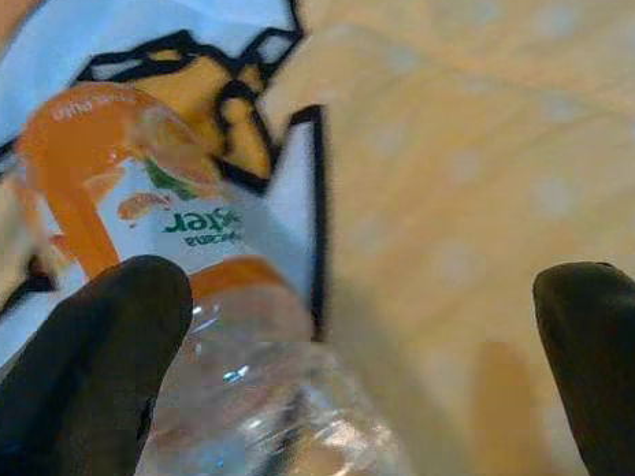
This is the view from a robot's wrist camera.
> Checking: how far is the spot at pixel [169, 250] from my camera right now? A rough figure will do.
It's 13 centimeters away.
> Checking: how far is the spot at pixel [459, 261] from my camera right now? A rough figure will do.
It's 14 centimeters away.
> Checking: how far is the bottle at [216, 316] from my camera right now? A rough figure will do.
It's 12 centimeters away.
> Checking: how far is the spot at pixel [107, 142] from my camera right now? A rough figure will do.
It's 15 centimeters away.
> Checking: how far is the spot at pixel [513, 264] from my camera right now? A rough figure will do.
It's 13 centimeters away.
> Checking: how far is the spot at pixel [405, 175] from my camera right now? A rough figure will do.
It's 15 centimeters away.
